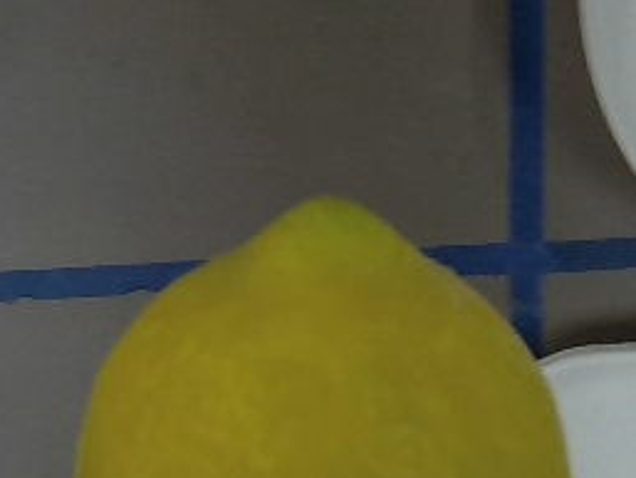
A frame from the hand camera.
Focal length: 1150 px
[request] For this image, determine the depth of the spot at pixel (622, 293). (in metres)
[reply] 0.35 m or so.
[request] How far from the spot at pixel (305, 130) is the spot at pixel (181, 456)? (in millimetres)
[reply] Looks like 208 mm.
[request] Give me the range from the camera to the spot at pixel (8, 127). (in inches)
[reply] 13 in.
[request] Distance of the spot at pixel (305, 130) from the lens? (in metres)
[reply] Roughly 0.33 m.
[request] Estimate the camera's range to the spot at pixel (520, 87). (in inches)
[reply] I'd estimate 13 in.
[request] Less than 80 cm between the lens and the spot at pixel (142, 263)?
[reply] yep
